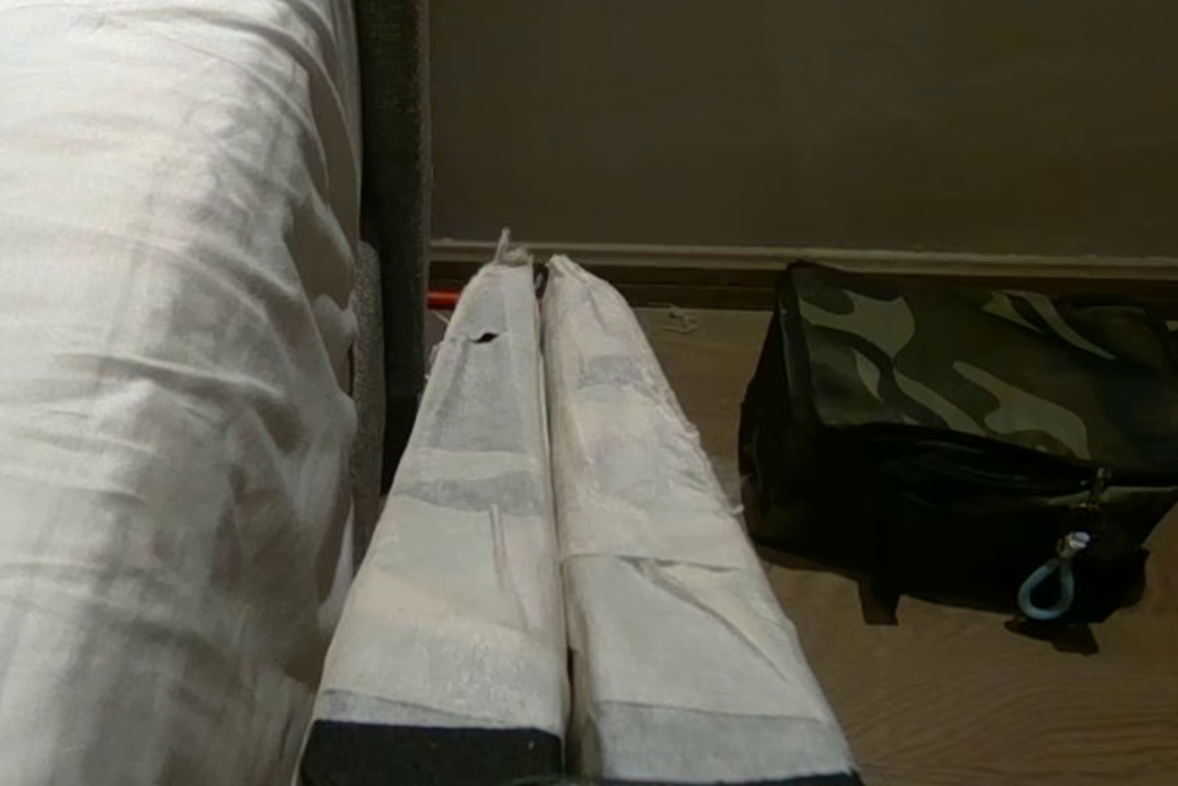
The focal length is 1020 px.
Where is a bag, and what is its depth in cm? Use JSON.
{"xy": [980, 441], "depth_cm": 75.2}
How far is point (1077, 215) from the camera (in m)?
1.013
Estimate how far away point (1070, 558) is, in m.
0.766
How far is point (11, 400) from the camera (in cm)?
24.6
